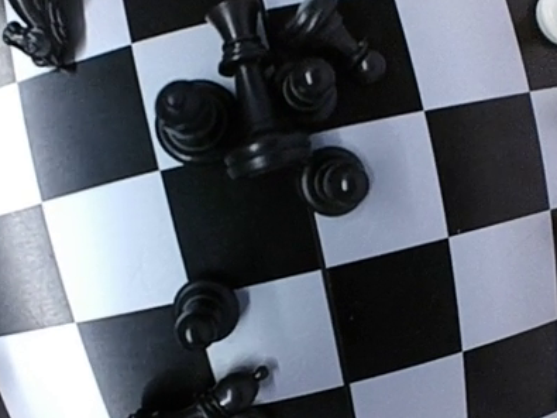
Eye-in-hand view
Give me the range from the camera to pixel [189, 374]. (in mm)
114

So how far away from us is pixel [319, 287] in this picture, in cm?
11.4

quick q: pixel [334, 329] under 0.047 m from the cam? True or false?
false

